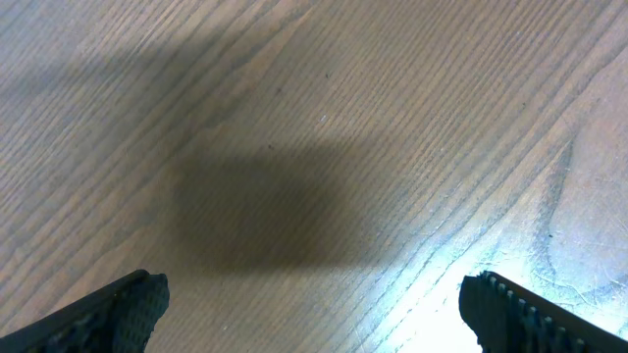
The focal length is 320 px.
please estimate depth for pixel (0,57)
approx. 24.5 cm
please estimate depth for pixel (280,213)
approx. 20.2 cm
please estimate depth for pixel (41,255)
approx. 22.0 cm
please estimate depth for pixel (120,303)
approx. 7.5 cm
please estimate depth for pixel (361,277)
approx. 19.1 cm
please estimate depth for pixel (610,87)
approx. 18.5 cm
